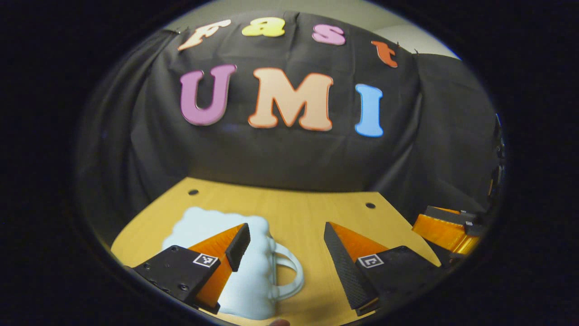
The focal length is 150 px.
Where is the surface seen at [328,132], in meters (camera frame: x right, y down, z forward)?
(0.164, -0.160, 0.570)

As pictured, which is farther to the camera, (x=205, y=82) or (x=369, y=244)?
(x=205, y=82)

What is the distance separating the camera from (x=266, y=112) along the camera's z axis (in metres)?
0.523

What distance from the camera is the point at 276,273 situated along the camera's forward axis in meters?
0.262

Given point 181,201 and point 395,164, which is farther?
point 395,164

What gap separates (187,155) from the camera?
0.604 metres

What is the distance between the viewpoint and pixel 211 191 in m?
0.582

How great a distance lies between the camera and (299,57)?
44.7 centimetres

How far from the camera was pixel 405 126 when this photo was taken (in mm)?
562

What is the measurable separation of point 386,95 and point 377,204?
2.016 ft

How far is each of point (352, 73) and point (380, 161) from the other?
50.6cm

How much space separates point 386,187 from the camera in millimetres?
642

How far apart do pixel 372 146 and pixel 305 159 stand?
1.083 feet

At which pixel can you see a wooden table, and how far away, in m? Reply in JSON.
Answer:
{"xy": [312, 213], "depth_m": 0.511}

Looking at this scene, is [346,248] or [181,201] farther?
[181,201]

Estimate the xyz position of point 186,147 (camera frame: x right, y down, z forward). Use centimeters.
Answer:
(-50.8, -10.7, 58.2)

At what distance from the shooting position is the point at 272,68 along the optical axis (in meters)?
0.456

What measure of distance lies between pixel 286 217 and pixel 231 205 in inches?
8.47
